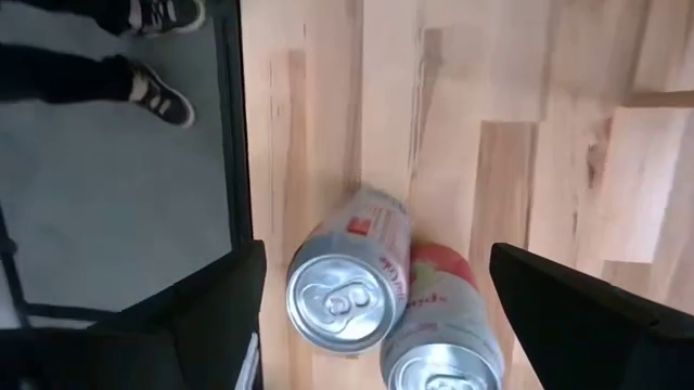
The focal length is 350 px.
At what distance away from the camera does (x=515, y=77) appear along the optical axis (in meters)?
0.244

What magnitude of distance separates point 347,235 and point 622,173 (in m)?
0.208

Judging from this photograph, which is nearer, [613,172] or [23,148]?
[613,172]

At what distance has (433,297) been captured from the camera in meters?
0.203

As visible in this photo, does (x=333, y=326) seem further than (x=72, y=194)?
No

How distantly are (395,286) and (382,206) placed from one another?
0.081 meters

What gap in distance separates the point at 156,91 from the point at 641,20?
1133mm

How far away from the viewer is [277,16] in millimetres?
263

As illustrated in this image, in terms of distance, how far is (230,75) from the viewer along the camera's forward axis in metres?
0.278

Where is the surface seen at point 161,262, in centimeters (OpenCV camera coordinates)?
(-66.5, 23.3, 119.8)

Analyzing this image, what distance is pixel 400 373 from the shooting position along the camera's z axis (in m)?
0.182

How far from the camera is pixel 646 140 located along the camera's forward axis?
0.239 metres

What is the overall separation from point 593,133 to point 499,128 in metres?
0.064

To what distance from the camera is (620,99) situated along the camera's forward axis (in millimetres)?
236

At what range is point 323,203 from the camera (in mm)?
290

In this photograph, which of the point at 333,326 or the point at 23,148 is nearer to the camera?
the point at 333,326

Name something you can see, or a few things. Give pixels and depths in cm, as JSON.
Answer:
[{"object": "red-and-silver can", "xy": [439, 325], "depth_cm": 18.2}, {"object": "silver can", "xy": [347, 287], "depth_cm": 17.3}]

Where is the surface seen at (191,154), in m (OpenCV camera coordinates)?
(-0.507, -0.128, 1.086)
